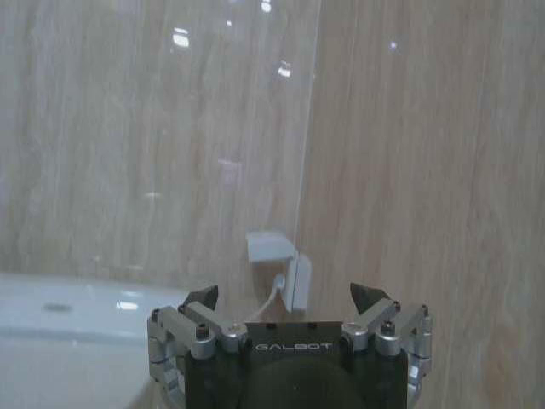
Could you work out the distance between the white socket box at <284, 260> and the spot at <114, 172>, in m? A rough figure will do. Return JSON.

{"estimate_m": 0.45}

